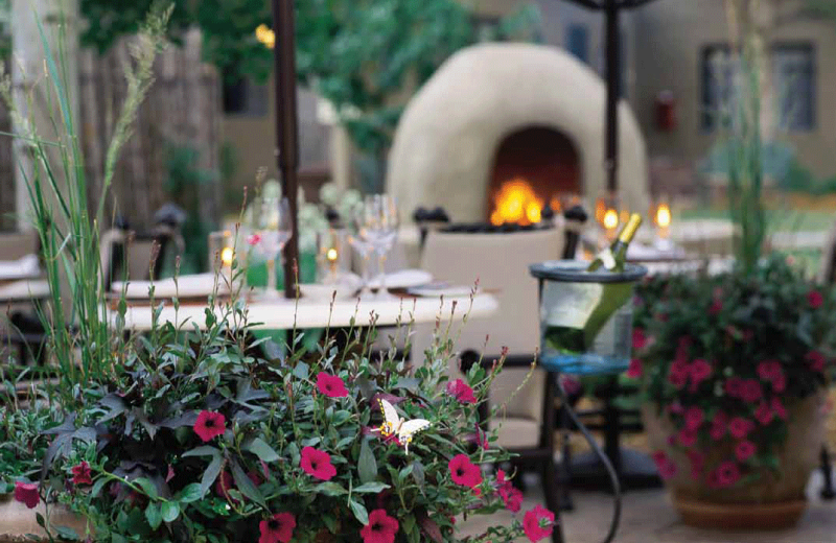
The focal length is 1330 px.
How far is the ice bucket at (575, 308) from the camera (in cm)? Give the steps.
Edge pixels: (529, 272), (646, 272)
Real size: about 25.3 cm
Size in pixels = 646 - 529 = 117 px
Distance = focal length * real size / size in pixels = 1330 * 25.3 / 117 = 287.6 cm
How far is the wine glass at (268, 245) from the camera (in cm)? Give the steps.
Edge pixels: (270, 197), (270, 293)
Real size: about 23.9 cm
Size in pixels = 293 - 197 = 96 px
Distance = focal length * real size / size in pixels = 1330 * 23.9 / 96 = 331.1 cm
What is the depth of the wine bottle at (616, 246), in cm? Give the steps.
Edge pixels: (639, 214), (592, 270)
Real size: about 16.4 cm
Size in pixels = sqrt((639 - 592)^2 + (270 - 214)^2) = 73 px
Distance = focal length * real size / size in pixels = 1330 * 16.4 / 73 = 298.8 cm
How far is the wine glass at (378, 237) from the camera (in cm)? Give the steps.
Edge pixels: (375, 194), (384, 293)
Real size: about 25.3 cm
Size in pixels = sqrt((384 - 375)^2 + (293 - 194)^2) = 99 px
Distance = focal length * real size / size in pixels = 1330 * 25.3 / 99 = 339.9 cm
